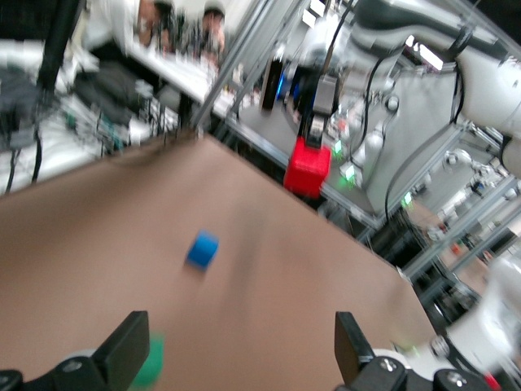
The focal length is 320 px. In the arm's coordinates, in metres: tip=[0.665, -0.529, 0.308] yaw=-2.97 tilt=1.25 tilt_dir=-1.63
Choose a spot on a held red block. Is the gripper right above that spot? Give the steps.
Held red block: pixel (308, 168)
Spot straight below the gripper: below the image
Offset right in the image ~ 0.049 m
Offset up in the image ~ 0.203 m
Image right, in the arm's axes = (cos(yaw), sin(yaw)) = (cos(-2.97), sin(-2.97)) = (-0.985, -0.171)
Image up, in the arm's axes = (-sin(yaw), cos(yaw)) = (0.171, -0.985)
Move = offset right * image right + offset up * image up = 0.049 * (-0.985, -0.171) + 0.203 * (0.171, -0.985) = (-0.014, -0.208) m
Goal = tip + move = (0.665, -0.529) + (-0.014, -0.208) = (0.651, -0.737) m
Distance to move = sqrt((-0.014)**2 + (-0.208)**2) = 0.208 m
Lined up (within 0.02 m)? 0.208 >= 0.02, so no
